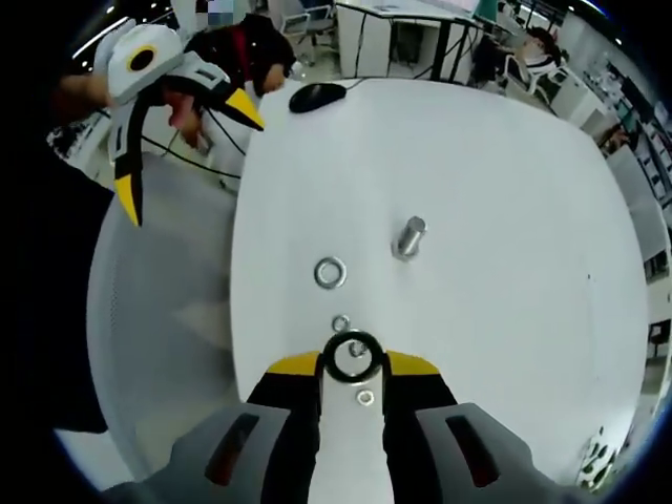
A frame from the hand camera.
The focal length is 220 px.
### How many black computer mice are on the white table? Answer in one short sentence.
There is one black computer mouse on the table.

### The spot @ [352, 356] — depth (inches)?
8.6

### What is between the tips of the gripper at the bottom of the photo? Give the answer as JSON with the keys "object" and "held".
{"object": "a metal ring that looks like a washer", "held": true}

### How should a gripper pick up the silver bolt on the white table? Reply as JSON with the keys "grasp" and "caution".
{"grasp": "close the jaws on opposite sides of the shaft", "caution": "it is smooth metal and could slip or roll, so grip it firmly before lifting"}

